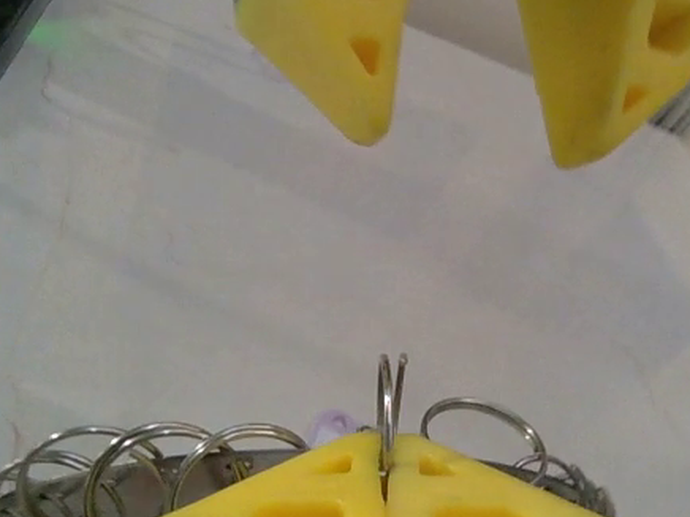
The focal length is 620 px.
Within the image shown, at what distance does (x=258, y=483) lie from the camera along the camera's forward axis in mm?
76

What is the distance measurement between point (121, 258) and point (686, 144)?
780 millimetres

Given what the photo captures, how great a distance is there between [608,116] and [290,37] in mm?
62

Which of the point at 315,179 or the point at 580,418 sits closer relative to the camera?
the point at 580,418

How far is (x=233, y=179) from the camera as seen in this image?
0.368 metres

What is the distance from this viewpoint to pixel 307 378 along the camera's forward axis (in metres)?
0.292

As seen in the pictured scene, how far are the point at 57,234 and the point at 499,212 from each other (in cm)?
30.3

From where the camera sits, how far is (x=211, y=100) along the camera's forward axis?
415 mm

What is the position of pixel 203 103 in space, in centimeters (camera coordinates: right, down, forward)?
(-9.2, -10.1, 40.8)

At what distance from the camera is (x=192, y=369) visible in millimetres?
272

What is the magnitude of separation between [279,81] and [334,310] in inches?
8.51

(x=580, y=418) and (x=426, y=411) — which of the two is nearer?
(x=426, y=411)

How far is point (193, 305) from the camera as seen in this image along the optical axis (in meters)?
0.294

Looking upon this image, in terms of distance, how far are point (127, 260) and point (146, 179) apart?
0.061 meters

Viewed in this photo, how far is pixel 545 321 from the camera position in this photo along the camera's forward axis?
394mm

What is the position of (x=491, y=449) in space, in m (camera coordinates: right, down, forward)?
(0.072, 0.094, 0.305)

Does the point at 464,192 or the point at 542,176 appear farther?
the point at 542,176

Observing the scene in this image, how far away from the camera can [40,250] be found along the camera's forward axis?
0.928 ft

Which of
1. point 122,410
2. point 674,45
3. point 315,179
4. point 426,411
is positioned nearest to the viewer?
point 674,45

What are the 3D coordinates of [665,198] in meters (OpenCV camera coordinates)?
(0.329, -0.062, 0.617)

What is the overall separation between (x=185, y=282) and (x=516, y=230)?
25.8 centimetres

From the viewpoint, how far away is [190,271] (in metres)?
0.308

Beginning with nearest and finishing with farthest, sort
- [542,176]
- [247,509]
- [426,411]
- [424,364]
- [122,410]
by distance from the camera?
[247,509] < [122,410] < [426,411] < [424,364] < [542,176]
